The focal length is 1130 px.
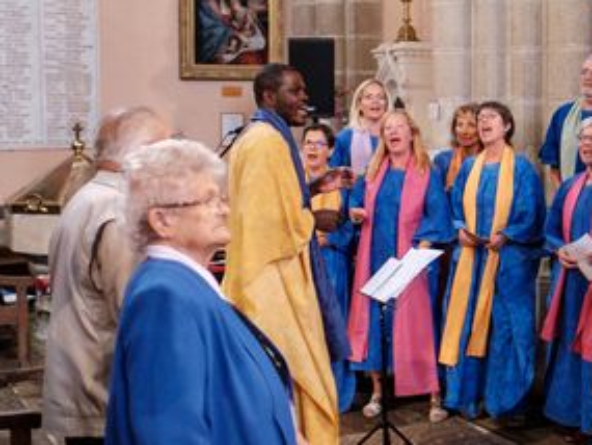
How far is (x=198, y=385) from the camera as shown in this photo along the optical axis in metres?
2.23

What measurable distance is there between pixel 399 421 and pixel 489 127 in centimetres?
163

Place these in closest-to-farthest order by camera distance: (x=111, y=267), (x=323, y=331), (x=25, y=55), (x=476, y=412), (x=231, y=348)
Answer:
(x=231, y=348) → (x=111, y=267) → (x=323, y=331) → (x=476, y=412) → (x=25, y=55)

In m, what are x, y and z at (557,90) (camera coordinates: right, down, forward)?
(1.54, -0.78, 6.50)

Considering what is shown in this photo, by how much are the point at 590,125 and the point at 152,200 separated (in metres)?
3.39

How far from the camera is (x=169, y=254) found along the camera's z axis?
234 centimetres

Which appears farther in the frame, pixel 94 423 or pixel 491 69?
pixel 491 69

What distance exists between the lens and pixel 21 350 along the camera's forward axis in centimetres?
750

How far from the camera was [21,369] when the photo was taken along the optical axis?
23.9 ft

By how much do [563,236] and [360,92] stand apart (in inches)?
71.3

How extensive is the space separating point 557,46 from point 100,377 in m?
4.12

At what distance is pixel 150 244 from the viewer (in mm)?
2406

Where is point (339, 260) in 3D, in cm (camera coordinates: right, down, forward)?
(25, 22, 646)

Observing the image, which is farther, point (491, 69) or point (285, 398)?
point (491, 69)

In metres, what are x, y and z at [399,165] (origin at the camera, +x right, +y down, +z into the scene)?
(0.56, -0.31, 6.09)

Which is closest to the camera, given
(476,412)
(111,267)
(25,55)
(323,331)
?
(111,267)

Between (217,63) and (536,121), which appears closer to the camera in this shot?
(536,121)

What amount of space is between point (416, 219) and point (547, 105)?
1.17 metres

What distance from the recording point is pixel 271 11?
437 inches

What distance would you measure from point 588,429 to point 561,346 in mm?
469

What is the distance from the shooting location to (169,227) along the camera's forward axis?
2.36 meters

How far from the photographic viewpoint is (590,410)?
208 inches

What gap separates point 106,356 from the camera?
10.7 ft
